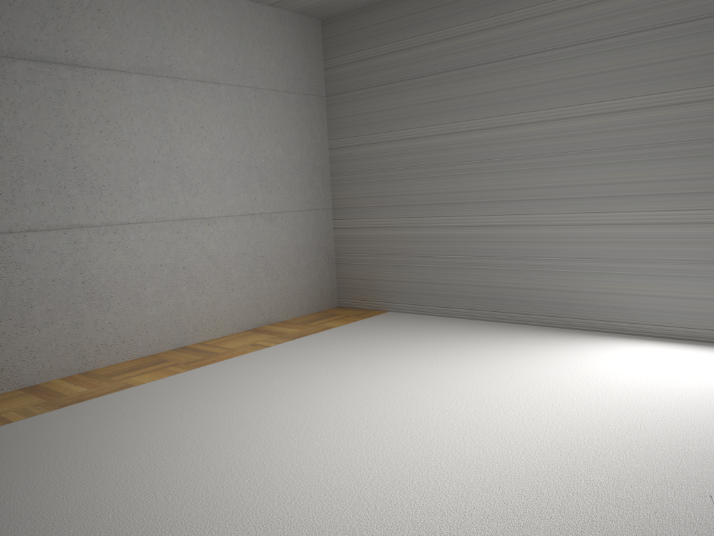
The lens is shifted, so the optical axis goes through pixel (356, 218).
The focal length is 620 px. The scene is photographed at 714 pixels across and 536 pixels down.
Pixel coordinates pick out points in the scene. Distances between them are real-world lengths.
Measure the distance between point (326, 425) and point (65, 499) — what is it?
127cm

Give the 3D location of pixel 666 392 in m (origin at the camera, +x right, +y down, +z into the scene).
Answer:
(1.74, 0.98, 3.47)

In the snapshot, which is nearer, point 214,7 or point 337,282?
point 214,7

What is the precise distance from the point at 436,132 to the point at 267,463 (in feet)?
12.3

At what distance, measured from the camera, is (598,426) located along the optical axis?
305 centimetres

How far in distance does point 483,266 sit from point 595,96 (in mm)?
1743

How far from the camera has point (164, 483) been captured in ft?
8.84

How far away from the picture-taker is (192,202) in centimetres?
541

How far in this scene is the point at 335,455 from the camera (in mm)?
2882

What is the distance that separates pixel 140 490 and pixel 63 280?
2387 mm

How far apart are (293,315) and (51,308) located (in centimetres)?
244

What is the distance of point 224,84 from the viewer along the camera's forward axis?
570cm

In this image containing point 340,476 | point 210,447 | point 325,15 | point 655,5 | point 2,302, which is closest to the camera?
point 340,476

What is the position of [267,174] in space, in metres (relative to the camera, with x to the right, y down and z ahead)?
(-0.88, -0.43, 6.07)

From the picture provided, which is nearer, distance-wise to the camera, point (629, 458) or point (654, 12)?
point (629, 458)

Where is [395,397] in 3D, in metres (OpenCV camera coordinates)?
(0.23, 1.06, 3.65)

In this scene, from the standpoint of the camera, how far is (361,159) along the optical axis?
6454 mm

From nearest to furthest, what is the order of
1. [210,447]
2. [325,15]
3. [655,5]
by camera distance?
[210,447] < [655,5] < [325,15]

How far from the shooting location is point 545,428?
3059 mm

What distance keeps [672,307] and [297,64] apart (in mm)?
4158

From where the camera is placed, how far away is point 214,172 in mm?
5595

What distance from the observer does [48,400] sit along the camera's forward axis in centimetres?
400

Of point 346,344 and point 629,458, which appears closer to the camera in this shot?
point 629,458
